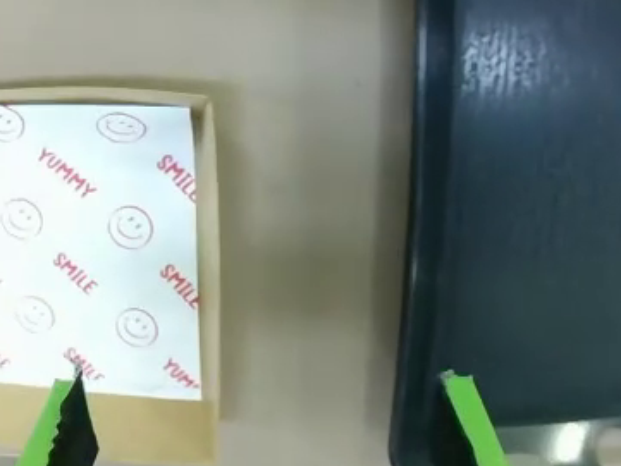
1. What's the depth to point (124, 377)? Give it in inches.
10.0 inches
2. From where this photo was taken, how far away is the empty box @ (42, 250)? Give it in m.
0.235 meters
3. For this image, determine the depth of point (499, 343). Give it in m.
0.247 meters
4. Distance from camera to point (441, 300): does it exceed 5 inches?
yes
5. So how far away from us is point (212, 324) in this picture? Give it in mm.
247 millimeters
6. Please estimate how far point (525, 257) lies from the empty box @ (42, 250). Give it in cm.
19.2 centimeters
